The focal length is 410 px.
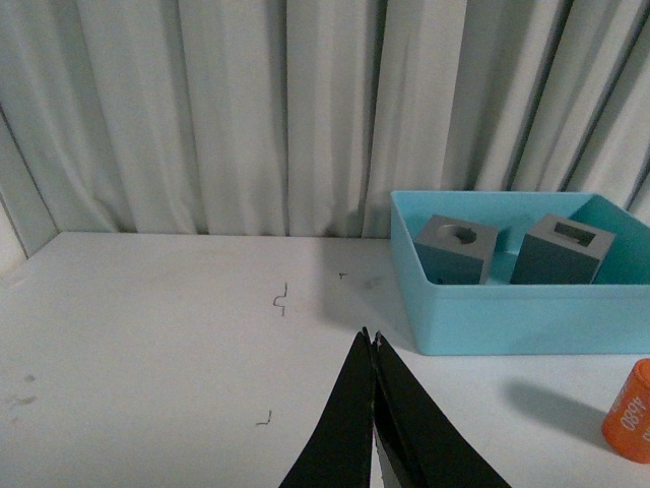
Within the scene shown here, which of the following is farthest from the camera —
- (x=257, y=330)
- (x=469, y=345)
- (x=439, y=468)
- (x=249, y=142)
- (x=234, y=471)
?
(x=249, y=142)

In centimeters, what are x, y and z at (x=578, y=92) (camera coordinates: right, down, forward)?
(33.7, -21.0, 53.4)

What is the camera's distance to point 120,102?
529 mm

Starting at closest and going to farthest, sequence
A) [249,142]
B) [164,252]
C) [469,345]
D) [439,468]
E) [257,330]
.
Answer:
[439,468], [469,345], [257,330], [249,142], [164,252]

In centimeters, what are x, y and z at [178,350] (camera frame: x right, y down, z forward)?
(-16.6, 11.4, 45.7)

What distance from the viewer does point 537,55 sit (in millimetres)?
519

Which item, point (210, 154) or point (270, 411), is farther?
point (210, 154)

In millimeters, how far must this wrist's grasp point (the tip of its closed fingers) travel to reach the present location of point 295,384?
339

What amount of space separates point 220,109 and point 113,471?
16.68 inches

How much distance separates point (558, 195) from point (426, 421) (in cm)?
63.3

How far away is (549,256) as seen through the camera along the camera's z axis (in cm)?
50.8

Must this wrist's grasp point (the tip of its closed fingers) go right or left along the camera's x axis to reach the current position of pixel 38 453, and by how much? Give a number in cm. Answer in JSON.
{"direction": "left", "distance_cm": 25.8}

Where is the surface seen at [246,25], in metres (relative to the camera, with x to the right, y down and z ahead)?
(-0.095, -0.270, 0.485)

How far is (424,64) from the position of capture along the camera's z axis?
1.660 feet

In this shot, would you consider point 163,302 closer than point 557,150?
Yes

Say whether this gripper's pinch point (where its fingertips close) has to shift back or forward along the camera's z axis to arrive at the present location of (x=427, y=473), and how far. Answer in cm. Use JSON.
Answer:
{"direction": "back", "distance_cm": 4.2}

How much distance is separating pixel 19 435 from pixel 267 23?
0.505m

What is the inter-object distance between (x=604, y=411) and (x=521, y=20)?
45.6 centimetres

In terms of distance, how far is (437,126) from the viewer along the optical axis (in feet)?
1.841

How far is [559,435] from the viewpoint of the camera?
0.373 metres

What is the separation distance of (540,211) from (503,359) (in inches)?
10.64

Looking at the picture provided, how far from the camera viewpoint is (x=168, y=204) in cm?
62.7

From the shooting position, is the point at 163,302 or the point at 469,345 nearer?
the point at 469,345

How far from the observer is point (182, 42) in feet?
1.660

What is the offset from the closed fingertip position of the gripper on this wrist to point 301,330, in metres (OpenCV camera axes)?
(-0.037, 0.076, 0.385)

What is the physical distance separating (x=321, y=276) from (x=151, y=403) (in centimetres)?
27.1

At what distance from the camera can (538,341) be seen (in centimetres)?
43.9
